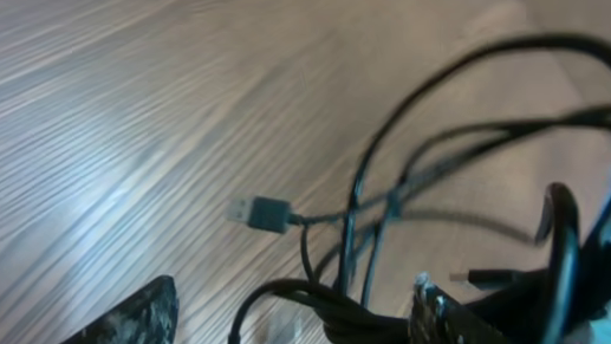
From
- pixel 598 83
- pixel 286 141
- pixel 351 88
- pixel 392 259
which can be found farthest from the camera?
pixel 598 83

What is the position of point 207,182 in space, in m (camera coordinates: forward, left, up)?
(0.333, 0.085, -0.009)

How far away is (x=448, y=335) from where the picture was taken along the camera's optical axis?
75mm

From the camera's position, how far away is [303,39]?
16.95 inches

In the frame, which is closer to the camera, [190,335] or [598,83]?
[190,335]

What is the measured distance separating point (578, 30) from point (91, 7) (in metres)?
0.842

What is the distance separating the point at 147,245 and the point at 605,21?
86.6cm

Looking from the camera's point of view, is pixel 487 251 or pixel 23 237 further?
pixel 487 251

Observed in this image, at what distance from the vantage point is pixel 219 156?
13.55 inches

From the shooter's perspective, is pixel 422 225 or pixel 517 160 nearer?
pixel 422 225

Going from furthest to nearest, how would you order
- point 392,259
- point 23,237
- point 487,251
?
point 487,251, point 392,259, point 23,237

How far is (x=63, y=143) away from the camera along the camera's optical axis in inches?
11.07

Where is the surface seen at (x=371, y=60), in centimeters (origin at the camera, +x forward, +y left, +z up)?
(48.3, -8.3, 14.0)

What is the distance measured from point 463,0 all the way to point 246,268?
1.905 feet

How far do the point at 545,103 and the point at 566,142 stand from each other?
0.084 m

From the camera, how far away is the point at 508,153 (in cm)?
60.0

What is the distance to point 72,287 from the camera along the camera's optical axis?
10.41 inches

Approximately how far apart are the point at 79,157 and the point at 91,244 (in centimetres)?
6.5

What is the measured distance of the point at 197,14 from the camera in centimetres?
36.7

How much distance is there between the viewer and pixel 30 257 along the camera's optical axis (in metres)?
0.255

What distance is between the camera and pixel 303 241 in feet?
1.214

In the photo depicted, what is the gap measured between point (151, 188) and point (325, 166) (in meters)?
0.176

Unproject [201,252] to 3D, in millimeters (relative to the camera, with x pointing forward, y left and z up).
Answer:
(316, 86, -66)
